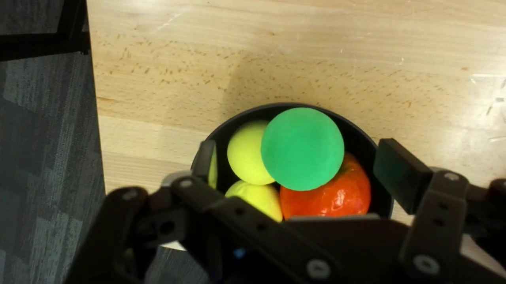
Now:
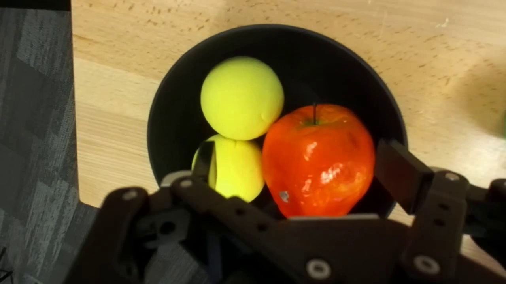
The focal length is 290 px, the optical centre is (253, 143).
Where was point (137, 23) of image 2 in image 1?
[152, 82]
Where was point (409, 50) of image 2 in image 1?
[377, 85]
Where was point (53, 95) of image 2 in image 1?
[44, 131]
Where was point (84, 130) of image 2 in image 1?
[111, 175]
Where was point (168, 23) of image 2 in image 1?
[179, 80]
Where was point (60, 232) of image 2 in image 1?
[66, 265]
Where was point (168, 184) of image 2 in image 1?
on the gripper
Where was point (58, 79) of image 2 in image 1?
[47, 115]
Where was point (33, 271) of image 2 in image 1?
out of view
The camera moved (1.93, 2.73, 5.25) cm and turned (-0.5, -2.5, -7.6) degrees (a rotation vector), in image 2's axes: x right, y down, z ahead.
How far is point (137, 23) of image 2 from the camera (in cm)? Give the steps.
In image 1: (152, 82)
Lens distortion: small
Without the rotation = (152, 82) rotated by (0.5, 2.5, 7.6) degrees = (175, 68)
Parallax in y = 68 − 23 = 45 px
Pixels from centre = 68 − 143 = -75 px
Depth = (focal length × move down − pixels from centre × move ahead) / parallax = (290 × 2.73 − (-75) × 5.25) / 45 = (791.7 − (-393.75)) / 45 = 1185.45 / 45 = 26.3 cm
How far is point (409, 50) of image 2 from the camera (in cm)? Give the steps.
In image 1: (377, 85)
Lens distortion: small
Without the rotation = (377, 85) rotated by (0.5, 2.5, 7.6) degrees = (399, 99)
Parallax in y = 99 − 50 = 49 px
Pixels from centre = 99 − 143 = -44 px
Depth = (focal length × move down − pixels from centre × move ahead) / parallax = (290 × 2.73 − (-44) × 5.25) / 49 = (791.7 − (-231)) / 49 = 1022.7 / 49 = 20.9 cm
